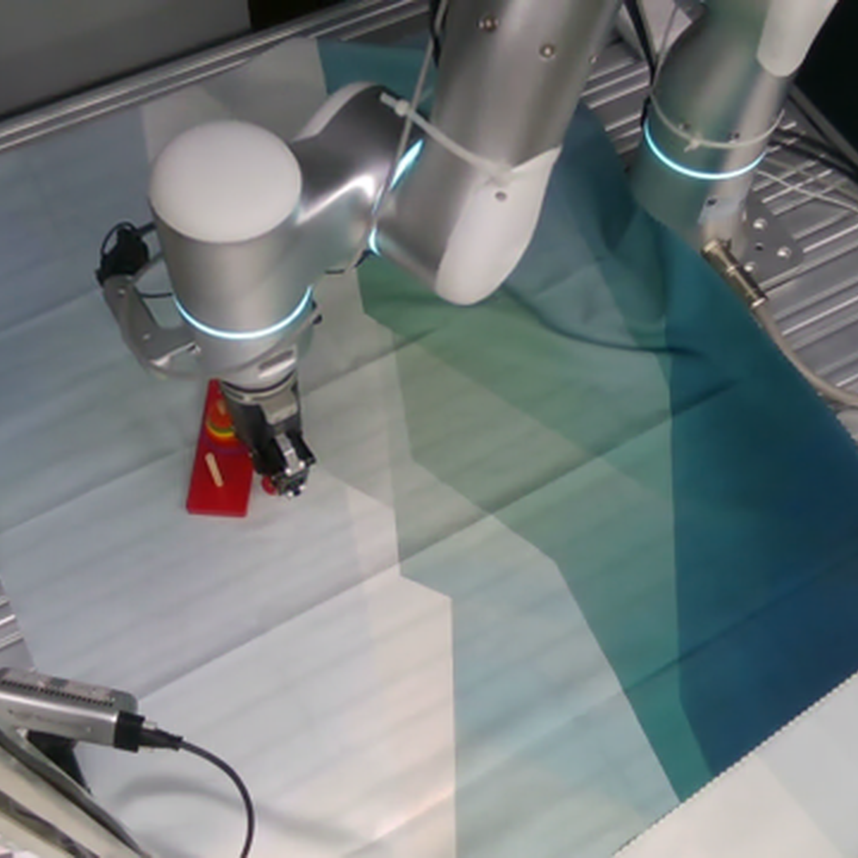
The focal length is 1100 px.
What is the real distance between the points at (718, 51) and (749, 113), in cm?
7.6
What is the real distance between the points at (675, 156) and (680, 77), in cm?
8.7
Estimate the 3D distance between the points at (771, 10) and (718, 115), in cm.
13.4
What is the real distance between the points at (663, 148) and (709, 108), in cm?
7.9
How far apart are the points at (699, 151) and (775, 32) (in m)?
0.162
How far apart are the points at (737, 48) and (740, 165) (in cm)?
15.6
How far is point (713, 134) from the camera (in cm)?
103.8
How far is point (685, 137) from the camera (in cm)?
105.4
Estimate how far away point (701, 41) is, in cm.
97.5
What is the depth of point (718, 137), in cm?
103.9
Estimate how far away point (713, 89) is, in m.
0.995
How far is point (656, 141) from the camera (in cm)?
109.0
